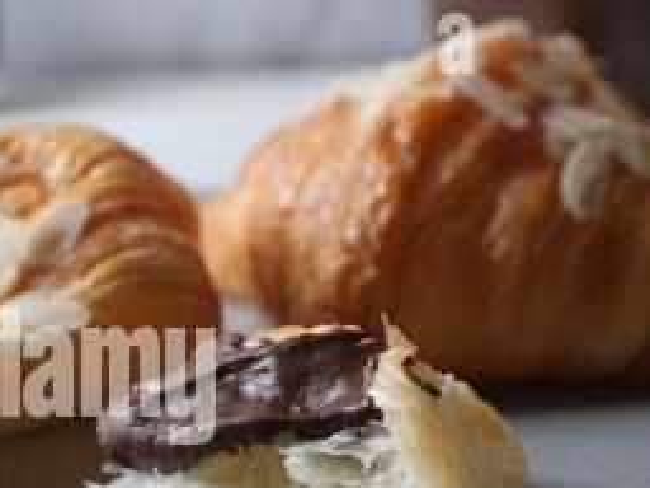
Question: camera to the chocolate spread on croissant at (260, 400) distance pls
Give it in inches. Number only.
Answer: 19

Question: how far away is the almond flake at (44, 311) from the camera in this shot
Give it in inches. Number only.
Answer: 22

